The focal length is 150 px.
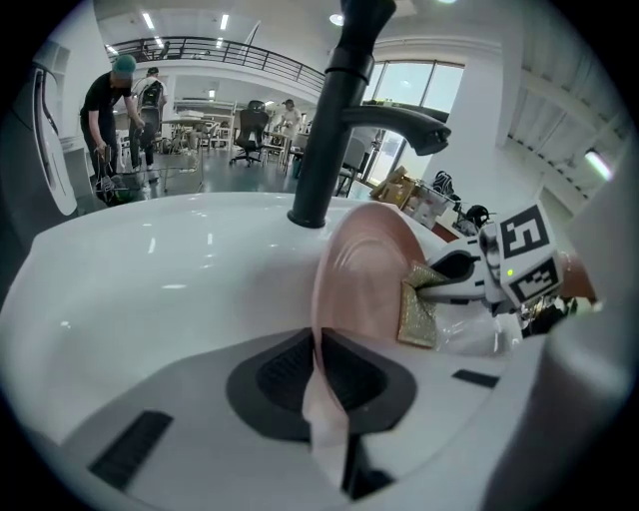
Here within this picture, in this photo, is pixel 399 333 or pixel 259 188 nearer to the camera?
pixel 399 333

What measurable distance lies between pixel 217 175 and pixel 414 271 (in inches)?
93.39

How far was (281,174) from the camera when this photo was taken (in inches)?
95.28

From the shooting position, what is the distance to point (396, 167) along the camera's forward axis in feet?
11.501

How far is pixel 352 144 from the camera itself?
1.229 meters

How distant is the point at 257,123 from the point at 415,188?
10.872 ft

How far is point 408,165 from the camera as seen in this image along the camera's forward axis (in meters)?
3.235

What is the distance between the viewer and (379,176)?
13.119 feet

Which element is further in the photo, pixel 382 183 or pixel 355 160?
pixel 382 183

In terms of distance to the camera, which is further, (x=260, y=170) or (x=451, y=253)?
(x=260, y=170)

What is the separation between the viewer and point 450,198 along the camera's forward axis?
7.163ft

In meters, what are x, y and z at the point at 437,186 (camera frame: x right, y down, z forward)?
(2.294, -1.320, 2.265)

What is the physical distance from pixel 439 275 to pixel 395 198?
328.0 centimetres

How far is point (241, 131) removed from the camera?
197.3cm

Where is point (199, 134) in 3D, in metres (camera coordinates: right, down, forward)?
(-3.020, -3.115, 2.624)

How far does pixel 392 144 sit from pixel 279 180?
3626mm

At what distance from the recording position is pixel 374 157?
3954 millimetres
